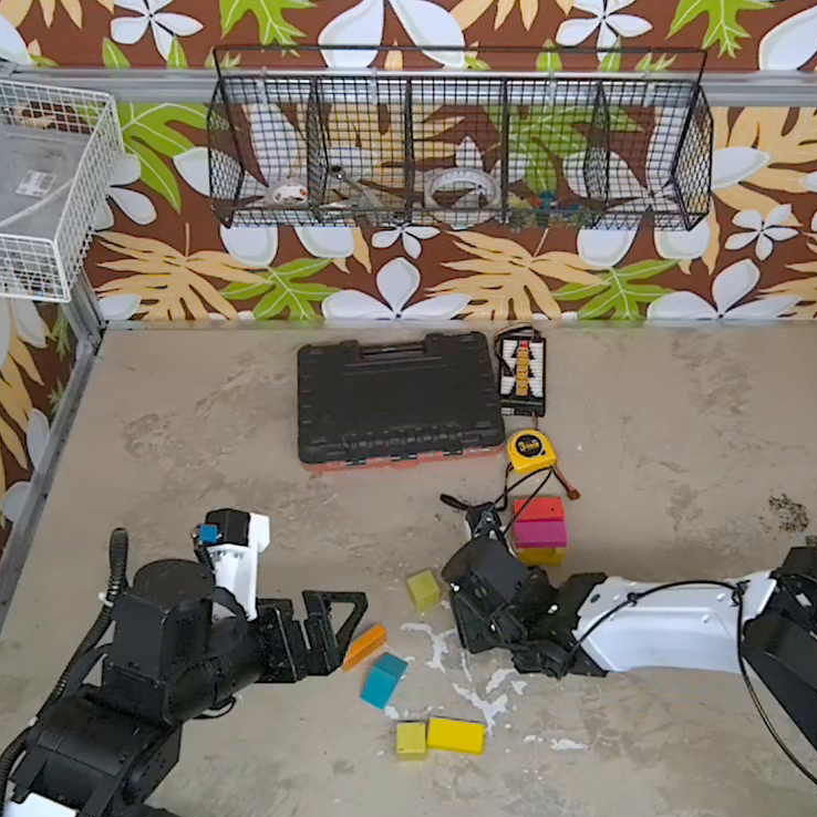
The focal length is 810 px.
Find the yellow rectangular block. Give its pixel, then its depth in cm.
(464, 736), 84.4 cm
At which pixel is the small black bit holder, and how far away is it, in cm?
(520, 352), 117.7 cm
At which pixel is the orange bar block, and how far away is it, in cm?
(368, 643), 89.1 cm
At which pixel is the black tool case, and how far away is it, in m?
(433, 401), 1.092 m
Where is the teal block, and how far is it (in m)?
(384, 675), 0.871 m
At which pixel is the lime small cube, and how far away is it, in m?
(414, 737), 0.831 m
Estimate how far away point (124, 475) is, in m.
1.073
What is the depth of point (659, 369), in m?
1.180
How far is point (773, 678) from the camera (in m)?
0.492
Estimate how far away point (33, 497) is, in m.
1.090
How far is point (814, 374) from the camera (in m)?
1.175
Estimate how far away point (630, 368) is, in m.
1.183
